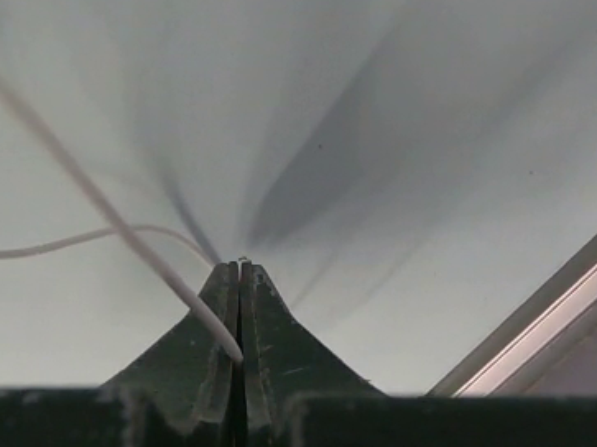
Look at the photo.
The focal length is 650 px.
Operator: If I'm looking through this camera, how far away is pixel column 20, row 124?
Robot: The camera sees pixel column 20, row 124 at a depth of 13.8 cm.
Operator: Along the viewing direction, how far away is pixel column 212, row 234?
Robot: In camera coordinates, pixel column 212, row 234 has a depth of 15.8 cm.
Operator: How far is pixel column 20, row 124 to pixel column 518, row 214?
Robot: Pixel column 518, row 214 lies at a distance from pixel column 20, row 124 of about 12.1 cm.
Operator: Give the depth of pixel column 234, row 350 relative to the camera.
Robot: Measured from the camera, pixel column 234, row 350 is 9.3 cm away.
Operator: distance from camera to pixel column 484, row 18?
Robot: From where the picture was taken, pixel column 484, row 18 is about 13.9 cm away.
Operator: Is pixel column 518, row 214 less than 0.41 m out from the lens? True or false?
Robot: True.
